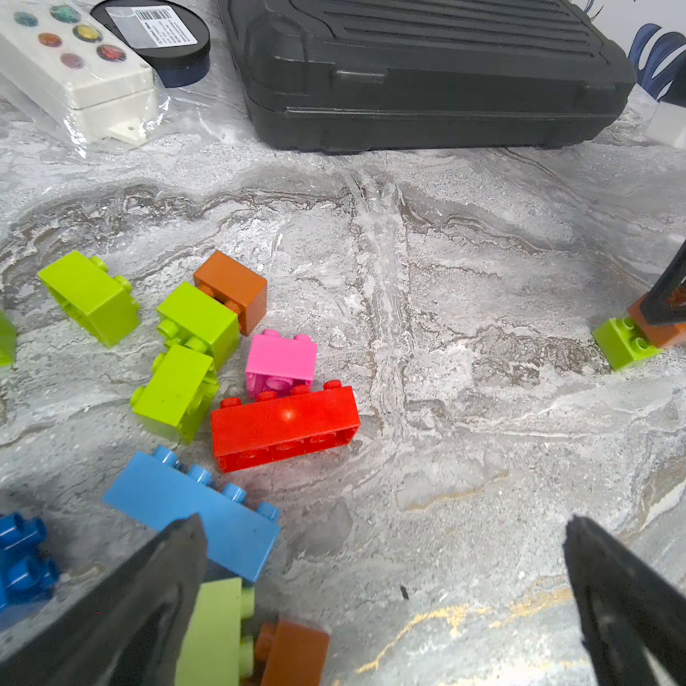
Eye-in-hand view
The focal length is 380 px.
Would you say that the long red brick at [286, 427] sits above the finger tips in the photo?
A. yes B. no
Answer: A
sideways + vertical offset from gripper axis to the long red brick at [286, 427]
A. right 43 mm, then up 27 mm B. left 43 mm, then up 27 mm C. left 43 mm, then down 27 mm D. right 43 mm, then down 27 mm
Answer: C
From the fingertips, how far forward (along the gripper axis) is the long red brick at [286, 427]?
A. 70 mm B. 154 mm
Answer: A
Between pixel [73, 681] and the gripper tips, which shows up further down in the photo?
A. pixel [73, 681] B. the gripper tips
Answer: A
